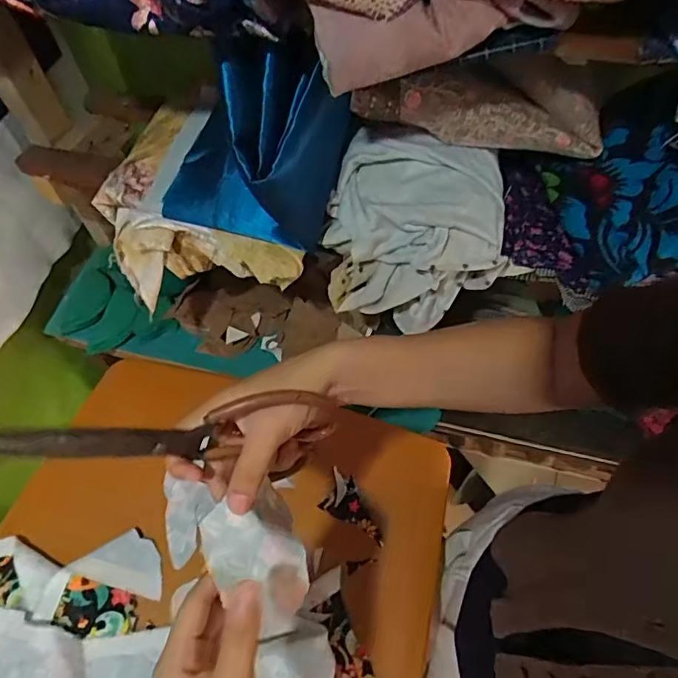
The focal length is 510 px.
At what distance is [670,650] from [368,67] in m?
0.40

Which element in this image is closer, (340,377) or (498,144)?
(340,377)

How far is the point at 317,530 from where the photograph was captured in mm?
557

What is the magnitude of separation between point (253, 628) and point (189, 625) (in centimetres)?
4.8

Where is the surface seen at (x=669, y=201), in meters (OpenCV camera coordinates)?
(0.310, -0.129, 0.475)

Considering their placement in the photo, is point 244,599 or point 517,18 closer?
point 244,599

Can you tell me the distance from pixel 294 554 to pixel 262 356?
499 millimetres

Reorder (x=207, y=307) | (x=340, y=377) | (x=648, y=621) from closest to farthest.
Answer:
(x=648, y=621)
(x=340, y=377)
(x=207, y=307)

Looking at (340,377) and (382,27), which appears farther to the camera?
(382,27)

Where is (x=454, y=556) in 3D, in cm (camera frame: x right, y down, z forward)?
(12.7, 23.9, 55.6)

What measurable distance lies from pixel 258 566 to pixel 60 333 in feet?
2.22

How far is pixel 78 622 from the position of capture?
502mm

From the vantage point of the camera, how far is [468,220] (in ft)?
1.62

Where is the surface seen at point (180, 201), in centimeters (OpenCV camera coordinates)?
(-17.3, -15.0, 55.3)

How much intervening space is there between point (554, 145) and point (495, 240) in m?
0.11

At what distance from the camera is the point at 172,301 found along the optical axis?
0.83 meters

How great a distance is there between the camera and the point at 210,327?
787 millimetres

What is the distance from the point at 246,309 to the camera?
0.81 meters

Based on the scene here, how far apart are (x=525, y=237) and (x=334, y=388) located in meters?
0.31

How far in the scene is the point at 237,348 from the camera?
80.1 cm

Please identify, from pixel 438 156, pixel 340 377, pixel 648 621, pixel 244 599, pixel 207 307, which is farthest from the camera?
pixel 207 307

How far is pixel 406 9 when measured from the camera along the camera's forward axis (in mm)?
371

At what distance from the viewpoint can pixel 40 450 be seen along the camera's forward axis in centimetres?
27.6
